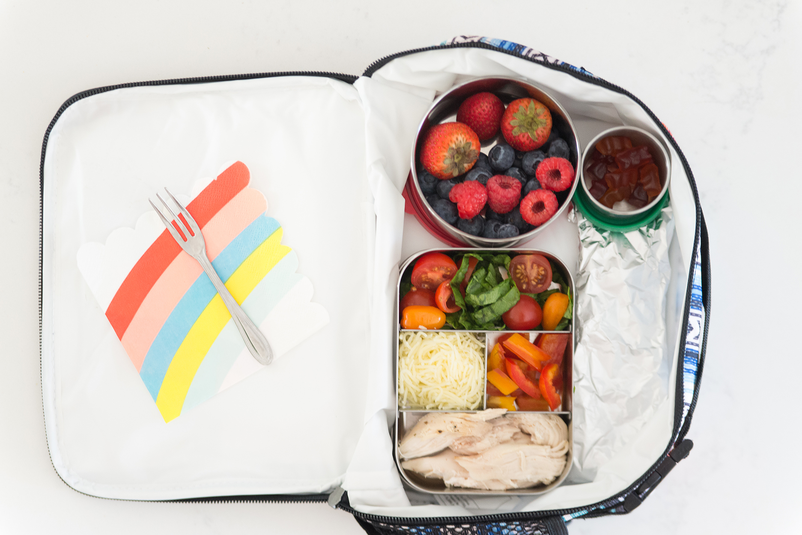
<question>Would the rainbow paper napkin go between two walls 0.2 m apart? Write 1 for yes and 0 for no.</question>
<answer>1</answer>
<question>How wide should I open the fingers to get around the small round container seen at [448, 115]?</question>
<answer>The small round container seen at [448, 115]: about 0.121 m.</answer>
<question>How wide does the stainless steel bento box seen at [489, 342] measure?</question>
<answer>It's about 0.131 m across.</answer>
